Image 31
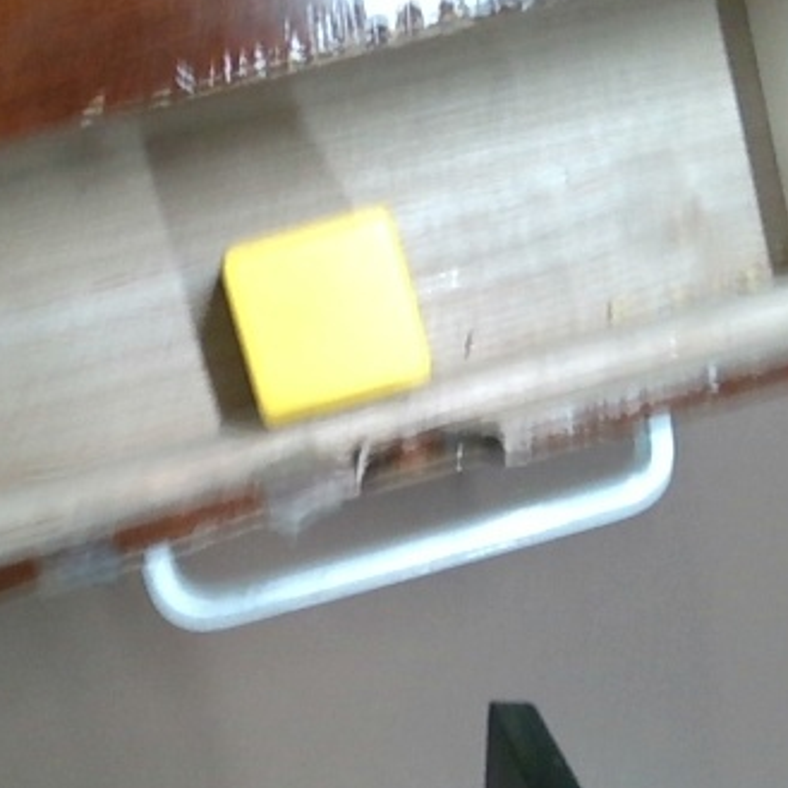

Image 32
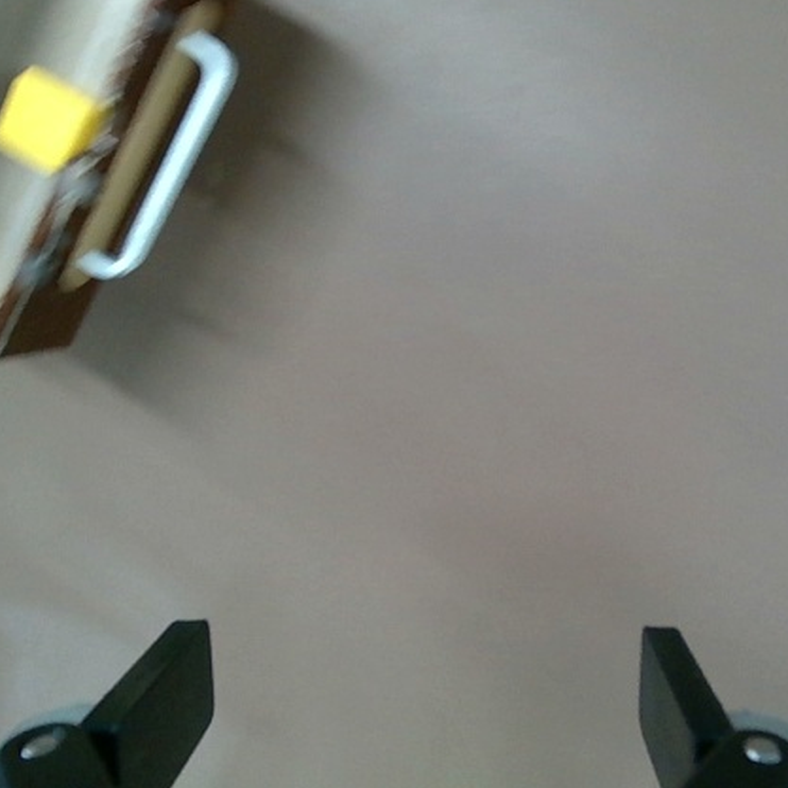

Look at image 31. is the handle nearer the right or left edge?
Right.
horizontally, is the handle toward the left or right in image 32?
Left.
